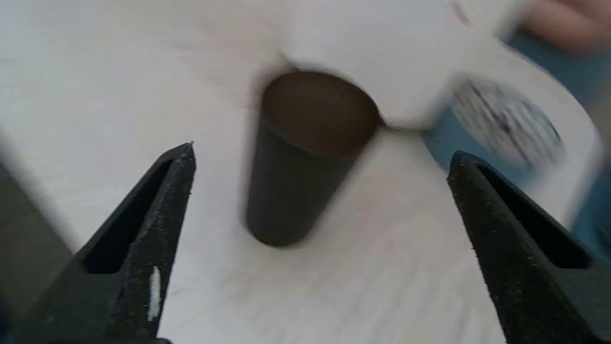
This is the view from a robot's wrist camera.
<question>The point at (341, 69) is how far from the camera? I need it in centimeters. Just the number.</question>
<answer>38.7</answer>
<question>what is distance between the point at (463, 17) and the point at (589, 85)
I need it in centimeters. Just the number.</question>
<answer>101.0</answer>
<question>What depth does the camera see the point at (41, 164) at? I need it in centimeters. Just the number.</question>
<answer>29.1</answer>
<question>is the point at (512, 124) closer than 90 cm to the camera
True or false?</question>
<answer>true</answer>
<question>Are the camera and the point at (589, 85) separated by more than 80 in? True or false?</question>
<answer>false</answer>
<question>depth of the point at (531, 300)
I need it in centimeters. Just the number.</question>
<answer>8.9</answer>
